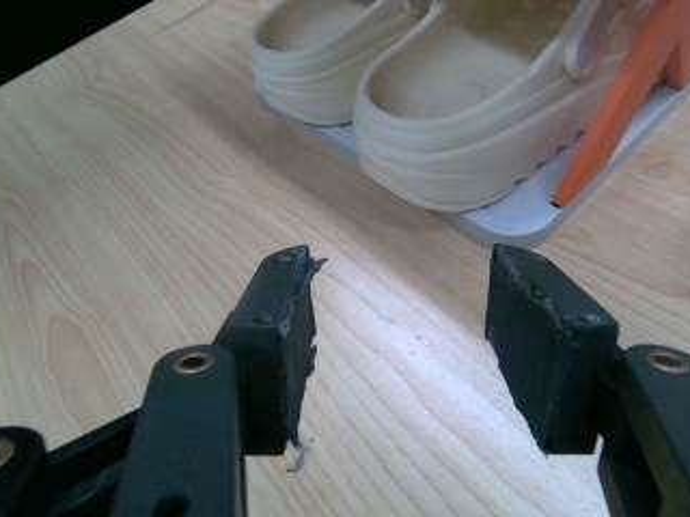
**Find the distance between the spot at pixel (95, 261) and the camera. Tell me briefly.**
From the lens, the spot at pixel (95, 261) is about 0.29 m away.

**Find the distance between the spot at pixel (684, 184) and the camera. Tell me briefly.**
From the lens, the spot at pixel (684, 184) is about 0.22 m away.

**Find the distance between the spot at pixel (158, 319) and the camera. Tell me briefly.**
From the lens, the spot at pixel (158, 319) is about 0.25 m away.

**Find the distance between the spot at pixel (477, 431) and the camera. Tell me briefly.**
From the lens, the spot at pixel (477, 431) is about 0.18 m away.

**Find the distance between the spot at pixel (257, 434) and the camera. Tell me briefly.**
From the lens, the spot at pixel (257, 434) is about 0.08 m away.

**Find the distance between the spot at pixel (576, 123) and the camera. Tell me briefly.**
From the lens, the spot at pixel (576, 123) is about 0.23 m away.

